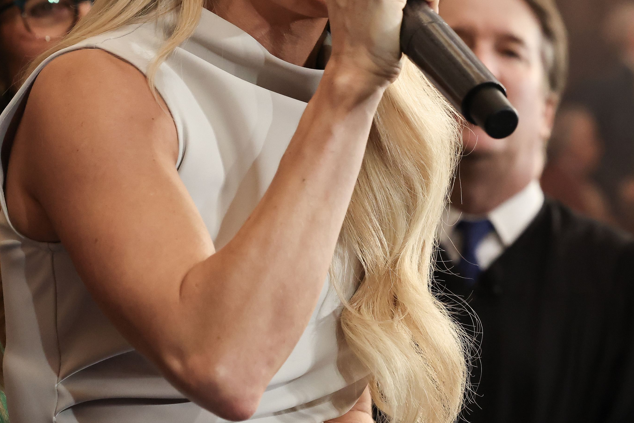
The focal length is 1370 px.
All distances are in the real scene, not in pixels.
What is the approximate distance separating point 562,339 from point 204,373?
2.10m

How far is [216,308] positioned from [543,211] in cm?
233

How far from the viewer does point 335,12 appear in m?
1.55

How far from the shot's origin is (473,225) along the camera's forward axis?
359cm

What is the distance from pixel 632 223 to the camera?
25.2 ft

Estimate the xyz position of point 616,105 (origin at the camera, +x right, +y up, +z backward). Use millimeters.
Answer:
(1725, 609, -7794)

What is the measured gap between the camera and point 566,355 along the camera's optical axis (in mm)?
3398

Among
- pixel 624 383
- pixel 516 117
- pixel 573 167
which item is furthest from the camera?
pixel 573 167

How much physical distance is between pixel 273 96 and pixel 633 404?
6.06 feet

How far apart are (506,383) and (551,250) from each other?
0.39m

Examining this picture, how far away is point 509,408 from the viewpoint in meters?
3.35

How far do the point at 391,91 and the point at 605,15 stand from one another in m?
6.23

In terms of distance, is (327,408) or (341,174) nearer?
(341,174)

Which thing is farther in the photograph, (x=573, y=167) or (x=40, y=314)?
(x=573, y=167)

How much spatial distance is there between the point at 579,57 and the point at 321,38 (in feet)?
19.9

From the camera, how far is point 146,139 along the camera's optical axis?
1.57 m

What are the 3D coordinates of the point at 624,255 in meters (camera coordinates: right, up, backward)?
(0.79, -0.12, -3.50)

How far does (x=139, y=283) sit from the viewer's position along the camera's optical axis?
1.47 meters

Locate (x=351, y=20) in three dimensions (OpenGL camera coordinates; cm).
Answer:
(4, 21, -153)

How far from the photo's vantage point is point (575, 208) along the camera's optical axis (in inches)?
297

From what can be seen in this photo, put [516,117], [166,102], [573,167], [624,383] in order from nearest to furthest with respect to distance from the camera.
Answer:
[516,117] < [166,102] < [624,383] < [573,167]

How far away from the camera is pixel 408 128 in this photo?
190cm

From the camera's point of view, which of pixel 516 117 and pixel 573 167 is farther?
pixel 573 167
